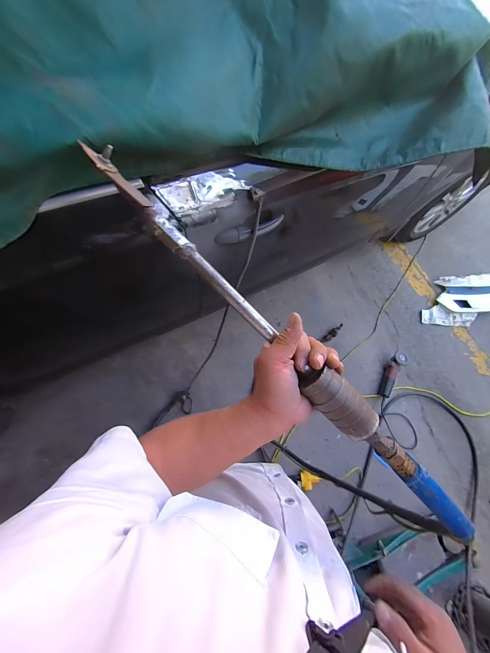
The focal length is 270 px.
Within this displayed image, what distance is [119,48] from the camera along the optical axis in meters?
0.481

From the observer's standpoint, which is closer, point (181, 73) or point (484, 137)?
point (181, 73)

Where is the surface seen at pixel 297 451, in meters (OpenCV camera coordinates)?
(0.261, 0.625, 1.343)

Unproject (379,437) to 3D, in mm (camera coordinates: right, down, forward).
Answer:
(163, 134, 326)

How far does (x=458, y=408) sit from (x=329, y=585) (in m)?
1.563

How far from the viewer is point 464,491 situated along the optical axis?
4.194 ft

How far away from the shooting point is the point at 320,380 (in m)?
0.287

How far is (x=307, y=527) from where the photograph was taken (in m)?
0.326

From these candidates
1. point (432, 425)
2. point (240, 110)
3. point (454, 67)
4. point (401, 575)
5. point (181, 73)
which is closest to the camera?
point (181, 73)

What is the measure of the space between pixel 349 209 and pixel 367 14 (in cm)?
122.3

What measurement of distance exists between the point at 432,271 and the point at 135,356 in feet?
6.275

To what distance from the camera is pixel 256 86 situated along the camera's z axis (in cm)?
57.9

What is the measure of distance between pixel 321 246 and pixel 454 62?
1.011 m

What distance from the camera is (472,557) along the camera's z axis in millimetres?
1165

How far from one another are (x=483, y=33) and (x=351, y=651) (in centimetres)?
114.9

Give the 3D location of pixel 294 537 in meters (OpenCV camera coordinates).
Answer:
(0.056, 0.240, 0.306)

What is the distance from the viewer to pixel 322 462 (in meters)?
1.315

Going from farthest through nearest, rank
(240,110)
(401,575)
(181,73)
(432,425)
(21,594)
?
(432,425) > (401,575) > (240,110) > (181,73) > (21,594)

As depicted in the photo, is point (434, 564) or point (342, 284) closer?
point (434, 564)

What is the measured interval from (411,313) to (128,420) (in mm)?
1688

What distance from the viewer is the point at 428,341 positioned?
151.1 cm

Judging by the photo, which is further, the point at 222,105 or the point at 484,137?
the point at 484,137

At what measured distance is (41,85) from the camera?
1.456ft
